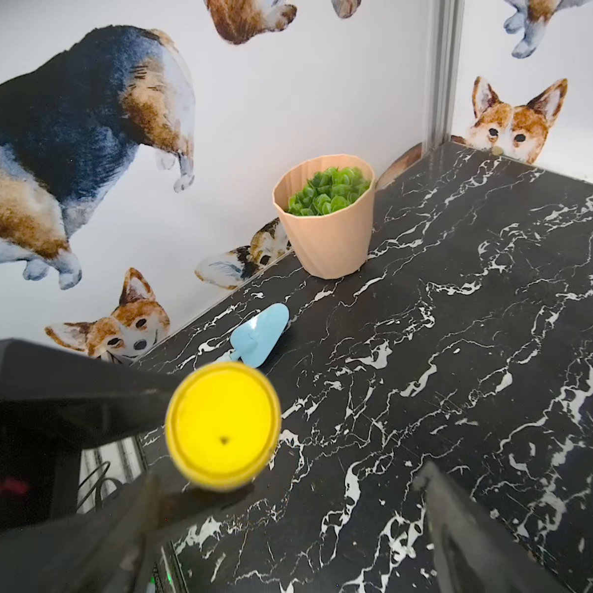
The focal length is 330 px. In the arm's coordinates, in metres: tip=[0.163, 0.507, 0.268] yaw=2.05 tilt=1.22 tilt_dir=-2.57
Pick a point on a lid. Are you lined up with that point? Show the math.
Lid: pixel (223, 426)
Where the gripper would land if lowered straight down: (295, 489)
Gap right in the picture ≈ -0.015 m
Gap up in the picture ≈ 0.010 m
Picture right, in the arm's axes = (cos(yaw), sin(yaw)) = (cos(2.05), sin(2.05)) = (-0.461, 0.887)
Picture up, in the arm's axes = (-sin(yaw), cos(yaw)) = (-0.887, -0.461)
Move = gap right × picture right + gap up × picture up = -0.015 × (-0.461, 0.887) + 0.010 × (-0.887, -0.461) = (-0.002, -0.018) m
New position = tip + move = (0.163, 0.507) + (-0.002, -0.018) = (0.161, 0.489) m
Length of the move = √((-0.002)² + (-0.018)²) = 0.018 m
Lined up (within 0.02 m)? 0.018 < 0.02, so yes
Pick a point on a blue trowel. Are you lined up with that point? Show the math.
Blue trowel: pixel (261, 334)
Where the gripper would land if lowered straight down: (295, 489)
Gap right in the picture ≈ -0.105 m
Gap up in the picture ≈ 0.242 m
Picture right, in the arm's axes = (cos(yaw), sin(yaw)) = (cos(2.05), sin(2.05)) = (-0.461, 0.887)
Picture up, in the arm's axes = (-sin(yaw), cos(yaw)) = (-0.887, -0.461)
Move = gap right × picture right + gap up × picture up = -0.105 × (-0.461, 0.887) + 0.242 × (-0.887, -0.461) = (-0.166, -0.205) m
New position = tip + move = (0.163, 0.507) + (-0.166, -0.205) = (-0.003, 0.302) m
Length of the move = √((-0.166)² + (-0.205)²) = 0.264 m
Lined up (within 0.02 m)? 0.264 ≥ 0.02, so no
